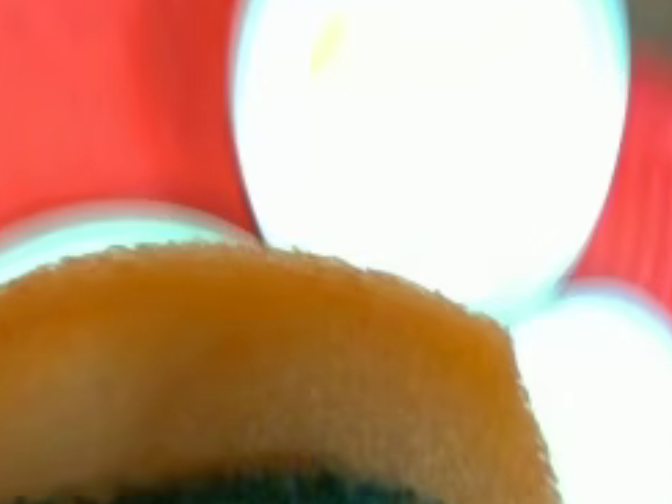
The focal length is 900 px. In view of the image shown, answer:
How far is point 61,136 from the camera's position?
290 mm

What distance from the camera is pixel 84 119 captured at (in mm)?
294

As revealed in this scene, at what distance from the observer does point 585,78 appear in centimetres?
39.4

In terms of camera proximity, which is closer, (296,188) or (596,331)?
(296,188)

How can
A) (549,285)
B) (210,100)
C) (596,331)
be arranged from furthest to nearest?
(596,331), (549,285), (210,100)

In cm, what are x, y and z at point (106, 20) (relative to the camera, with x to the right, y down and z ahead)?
(-7.8, -7.8, 29.8)

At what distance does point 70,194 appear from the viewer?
0.29 meters

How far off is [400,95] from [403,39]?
0.070ft

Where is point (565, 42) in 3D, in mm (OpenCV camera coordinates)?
(94, -87, 389)

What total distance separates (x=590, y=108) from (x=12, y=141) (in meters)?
0.24

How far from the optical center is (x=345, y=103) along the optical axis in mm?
348

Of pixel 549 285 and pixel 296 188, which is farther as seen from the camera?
pixel 549 285

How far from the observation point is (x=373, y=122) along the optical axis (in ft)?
1.17

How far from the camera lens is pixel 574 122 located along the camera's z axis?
39.8 cm

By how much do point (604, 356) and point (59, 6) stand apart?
28.8cm

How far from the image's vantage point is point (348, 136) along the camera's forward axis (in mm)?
350

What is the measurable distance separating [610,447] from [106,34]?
0.30 m

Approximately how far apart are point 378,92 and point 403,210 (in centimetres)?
4.8

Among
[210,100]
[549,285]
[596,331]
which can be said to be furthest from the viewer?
[596,331]

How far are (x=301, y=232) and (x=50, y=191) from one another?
9.4cm

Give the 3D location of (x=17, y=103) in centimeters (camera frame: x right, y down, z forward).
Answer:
(-10.3, -4.8, 28.1)

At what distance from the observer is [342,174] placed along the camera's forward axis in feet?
1.15
